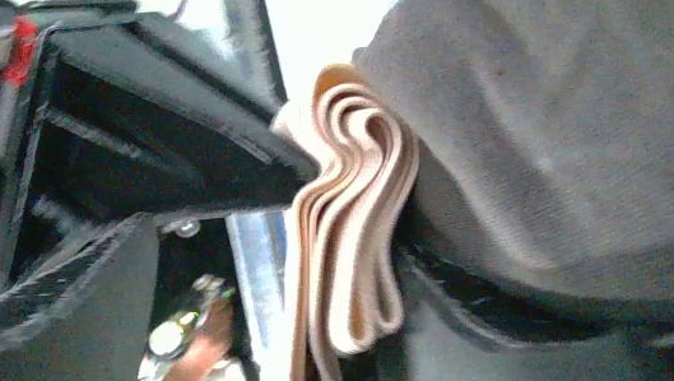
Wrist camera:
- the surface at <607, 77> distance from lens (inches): 2.9
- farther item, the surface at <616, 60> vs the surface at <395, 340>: surface at <395, 340>
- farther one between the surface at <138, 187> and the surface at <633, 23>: surface at <138, 187>
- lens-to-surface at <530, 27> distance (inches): 3.3
